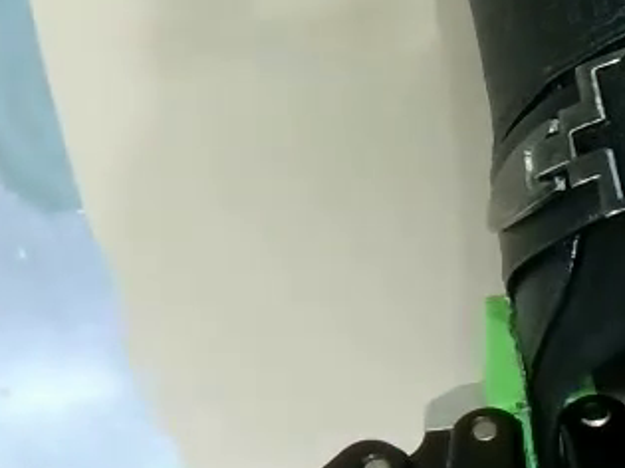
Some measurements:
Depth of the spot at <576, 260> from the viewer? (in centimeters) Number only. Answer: 11
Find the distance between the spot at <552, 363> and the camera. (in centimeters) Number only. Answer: 11
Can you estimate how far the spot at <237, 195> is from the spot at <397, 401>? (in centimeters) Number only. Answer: 8
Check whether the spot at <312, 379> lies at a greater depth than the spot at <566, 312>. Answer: yes
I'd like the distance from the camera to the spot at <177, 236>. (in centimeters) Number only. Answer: 19
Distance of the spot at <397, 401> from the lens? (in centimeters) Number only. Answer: 22
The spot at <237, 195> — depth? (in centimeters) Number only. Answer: 19
